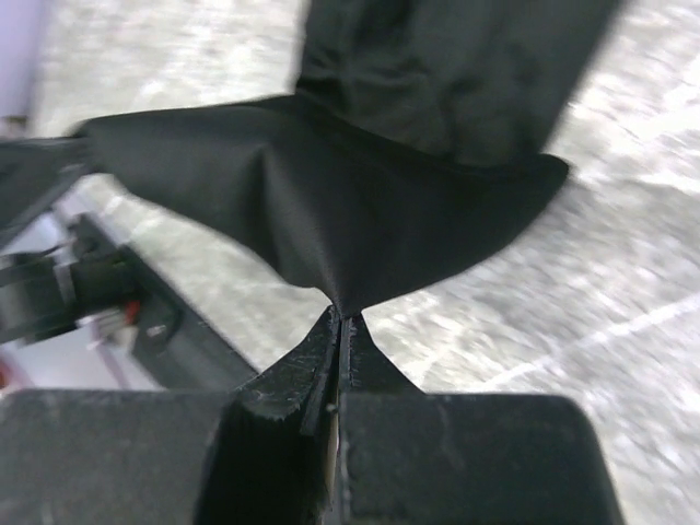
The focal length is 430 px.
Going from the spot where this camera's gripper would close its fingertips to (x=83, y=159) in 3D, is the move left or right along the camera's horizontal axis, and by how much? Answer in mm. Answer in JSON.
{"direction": "left", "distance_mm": 135}

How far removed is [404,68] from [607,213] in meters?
0.171

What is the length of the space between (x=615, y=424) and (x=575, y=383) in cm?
3.8

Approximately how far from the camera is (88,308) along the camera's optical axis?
45.9 centimetres

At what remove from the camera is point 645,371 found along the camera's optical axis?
0.286 m

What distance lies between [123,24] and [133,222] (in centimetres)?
21.2

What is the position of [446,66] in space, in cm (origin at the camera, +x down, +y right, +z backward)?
(-13.2, 6.0, -29.1)

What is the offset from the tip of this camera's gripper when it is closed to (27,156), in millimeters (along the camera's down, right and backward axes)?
(-69, -156, -58)

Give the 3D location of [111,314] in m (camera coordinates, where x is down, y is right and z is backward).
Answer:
(0.067, -0.307, -0.528)

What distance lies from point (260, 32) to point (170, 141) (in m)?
0.246

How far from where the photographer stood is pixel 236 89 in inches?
15.69

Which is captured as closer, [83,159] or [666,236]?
[83,159]

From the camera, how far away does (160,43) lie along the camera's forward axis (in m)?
0.432

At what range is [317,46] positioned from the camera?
1.125 feet

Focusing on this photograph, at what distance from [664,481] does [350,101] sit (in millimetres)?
352

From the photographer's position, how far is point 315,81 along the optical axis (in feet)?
1.146

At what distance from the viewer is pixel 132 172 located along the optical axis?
18.9cm

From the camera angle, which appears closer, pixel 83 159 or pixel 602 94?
pixel 83 159

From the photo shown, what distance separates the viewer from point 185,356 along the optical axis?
49.3 cm

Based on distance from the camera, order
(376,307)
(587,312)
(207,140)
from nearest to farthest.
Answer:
(207,140)
(587,312)
(376,307)

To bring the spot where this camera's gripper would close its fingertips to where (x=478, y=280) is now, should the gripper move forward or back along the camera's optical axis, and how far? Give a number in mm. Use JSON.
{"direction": "forward", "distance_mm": 178}

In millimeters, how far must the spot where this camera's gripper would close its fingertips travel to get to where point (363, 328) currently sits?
32

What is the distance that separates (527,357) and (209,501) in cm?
32.5

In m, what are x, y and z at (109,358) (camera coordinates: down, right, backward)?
(0.129, -0.328, -0.562)

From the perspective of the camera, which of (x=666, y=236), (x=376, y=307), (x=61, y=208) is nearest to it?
(x=666, y=236)

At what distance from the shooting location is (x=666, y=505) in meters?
0.296
